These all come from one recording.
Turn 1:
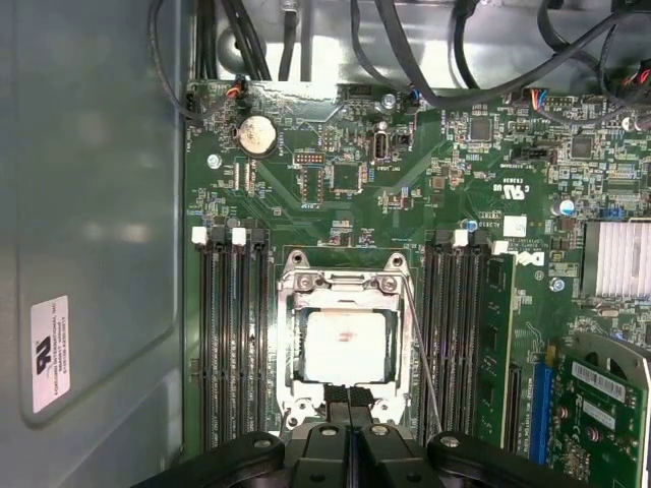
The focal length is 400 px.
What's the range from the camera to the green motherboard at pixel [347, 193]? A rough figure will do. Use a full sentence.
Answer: The green motherboard at pixel [347, 193] is at a depth of 9 inches.
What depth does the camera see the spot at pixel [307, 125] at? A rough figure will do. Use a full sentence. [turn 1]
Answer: The spot at pixel [307, 125] has a depth from the camera of 9 inches.
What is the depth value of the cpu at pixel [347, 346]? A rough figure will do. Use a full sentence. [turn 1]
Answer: Relative to the camera, the cpu at pixel [347, 346] sits at a depth of 9 inches.
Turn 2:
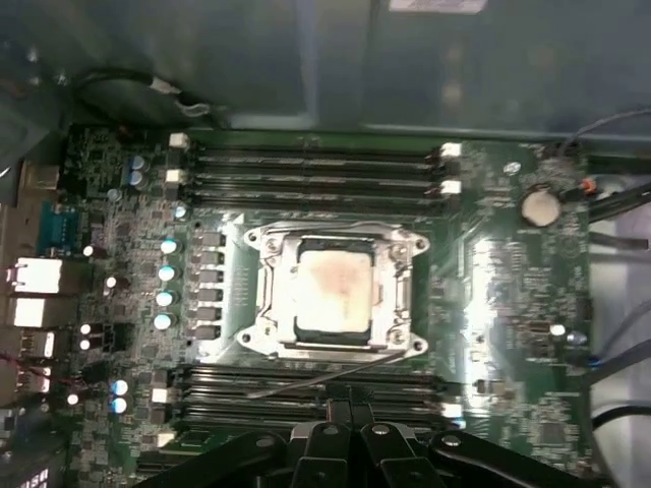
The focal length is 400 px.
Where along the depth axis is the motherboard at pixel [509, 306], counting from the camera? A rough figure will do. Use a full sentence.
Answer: The depth of the motherboard at pixel [509, 306] is 9 inches.
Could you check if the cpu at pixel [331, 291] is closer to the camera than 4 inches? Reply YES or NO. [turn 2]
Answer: NO
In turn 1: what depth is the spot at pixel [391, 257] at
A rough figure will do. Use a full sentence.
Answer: Measured from the camera, the spot at pixel [391, 257] is 9 inches away.
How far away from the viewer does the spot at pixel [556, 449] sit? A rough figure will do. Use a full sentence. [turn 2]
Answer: In camera coordinates, the spot at pixel [556, 449] has a depth of 9 inches.
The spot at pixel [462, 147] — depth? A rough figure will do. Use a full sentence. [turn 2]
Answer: The photo places the spot at pixel [462, 147] at a depth of 9 inches.
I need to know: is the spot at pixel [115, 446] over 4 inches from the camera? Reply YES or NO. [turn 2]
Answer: YES
